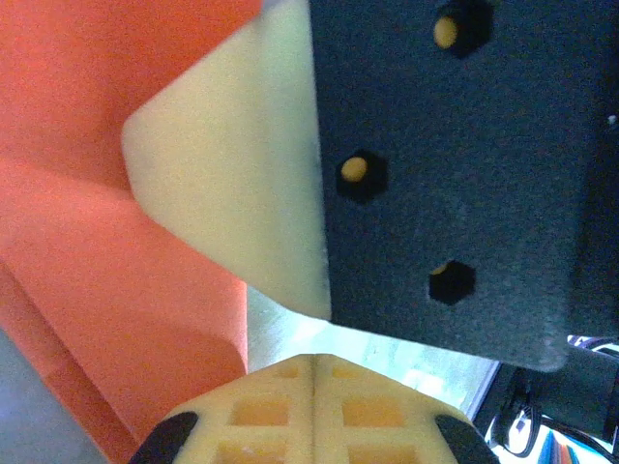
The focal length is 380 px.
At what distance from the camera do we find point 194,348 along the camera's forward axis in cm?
8.1

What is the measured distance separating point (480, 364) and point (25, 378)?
25.7 cm

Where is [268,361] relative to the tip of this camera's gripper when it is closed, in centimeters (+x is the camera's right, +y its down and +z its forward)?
(-1.2, 0.4, 0.4)

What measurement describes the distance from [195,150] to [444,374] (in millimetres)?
196

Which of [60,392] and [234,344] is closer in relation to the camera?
[60,392]

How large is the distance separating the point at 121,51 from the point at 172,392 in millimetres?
66

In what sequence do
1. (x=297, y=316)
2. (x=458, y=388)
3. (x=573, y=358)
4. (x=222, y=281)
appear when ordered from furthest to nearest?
(x=573, y=358) → (x=458, y=388) → (x=297, y=316) → (x=222, y=281)

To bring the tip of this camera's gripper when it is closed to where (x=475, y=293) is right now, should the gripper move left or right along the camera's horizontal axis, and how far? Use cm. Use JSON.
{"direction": "right", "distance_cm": 1.9}

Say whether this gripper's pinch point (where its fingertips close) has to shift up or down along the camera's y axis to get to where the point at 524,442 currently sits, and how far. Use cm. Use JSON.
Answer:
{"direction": "down", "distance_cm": 13.2}

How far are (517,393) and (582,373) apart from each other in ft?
0.156

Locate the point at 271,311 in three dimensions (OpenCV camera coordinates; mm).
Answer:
(-10, 20, 97)

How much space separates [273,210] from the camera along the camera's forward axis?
0.043 m

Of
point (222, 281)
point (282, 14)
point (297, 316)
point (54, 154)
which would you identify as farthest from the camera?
point (297, 316)

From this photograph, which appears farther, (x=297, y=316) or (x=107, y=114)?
(x=297, y=316)

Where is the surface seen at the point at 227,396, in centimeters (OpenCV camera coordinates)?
(-1.5, 3.1, 7.0)

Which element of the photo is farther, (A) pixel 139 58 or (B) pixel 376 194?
(A) pixel 139 58

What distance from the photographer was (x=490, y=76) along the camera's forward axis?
0.121 feet

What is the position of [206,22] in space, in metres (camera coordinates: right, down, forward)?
(-0.019, -0.039, 0.070)

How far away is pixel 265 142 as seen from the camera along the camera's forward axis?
40 millimetres

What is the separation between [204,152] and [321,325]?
0.078m

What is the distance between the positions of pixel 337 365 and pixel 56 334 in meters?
0.053

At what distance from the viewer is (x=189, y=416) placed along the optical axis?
6.3cm

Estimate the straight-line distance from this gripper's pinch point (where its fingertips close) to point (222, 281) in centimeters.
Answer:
3.0

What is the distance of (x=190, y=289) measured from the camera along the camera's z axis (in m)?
0.078

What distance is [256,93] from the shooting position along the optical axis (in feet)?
0.127

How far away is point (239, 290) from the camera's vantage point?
88 mm

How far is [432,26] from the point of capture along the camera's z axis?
0.036 metres
